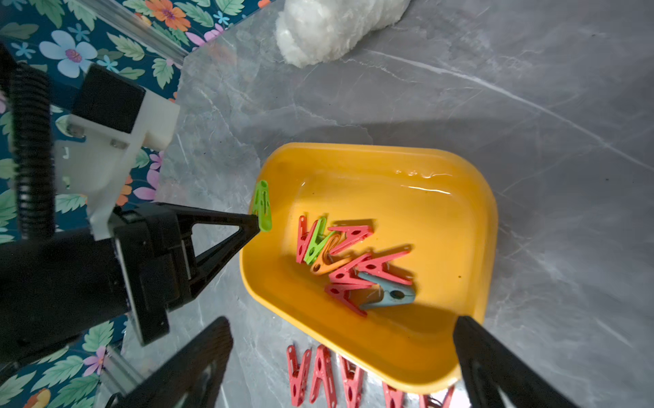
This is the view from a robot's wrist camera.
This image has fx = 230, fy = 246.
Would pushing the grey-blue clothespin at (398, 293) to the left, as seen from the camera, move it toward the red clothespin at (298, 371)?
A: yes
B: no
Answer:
A: yes
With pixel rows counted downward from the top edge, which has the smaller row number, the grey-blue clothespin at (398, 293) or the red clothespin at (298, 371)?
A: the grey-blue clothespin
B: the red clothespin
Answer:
A: the grey-blue clothespin
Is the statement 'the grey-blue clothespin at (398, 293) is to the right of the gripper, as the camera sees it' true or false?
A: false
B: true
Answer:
B: true
